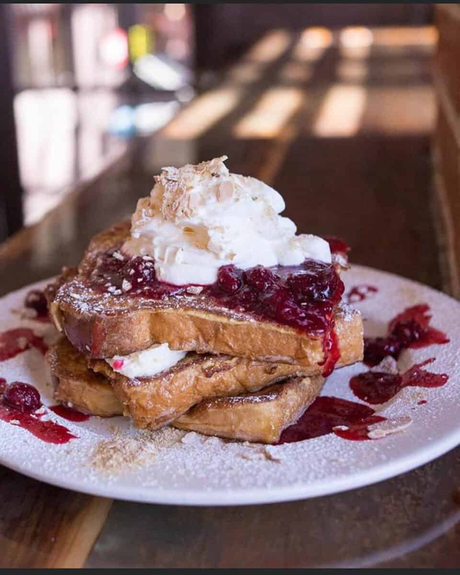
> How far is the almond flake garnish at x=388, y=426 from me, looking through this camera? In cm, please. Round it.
51 centimeters
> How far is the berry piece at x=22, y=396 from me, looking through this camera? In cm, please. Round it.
54 centimeters
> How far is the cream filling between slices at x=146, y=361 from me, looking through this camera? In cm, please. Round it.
54 centimeters
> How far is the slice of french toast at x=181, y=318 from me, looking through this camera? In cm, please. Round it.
54 centimeters
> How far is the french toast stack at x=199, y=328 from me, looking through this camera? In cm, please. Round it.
54 centimeters
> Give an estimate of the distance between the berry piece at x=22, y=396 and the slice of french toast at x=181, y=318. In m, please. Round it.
0.08 meters
